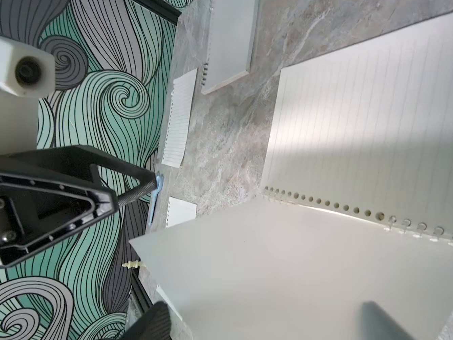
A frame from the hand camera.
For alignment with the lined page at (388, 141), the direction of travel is right.
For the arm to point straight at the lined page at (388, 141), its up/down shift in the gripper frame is 0.035 m up.
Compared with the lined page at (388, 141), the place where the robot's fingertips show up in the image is lower.
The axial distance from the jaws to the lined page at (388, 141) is 0.121 m.
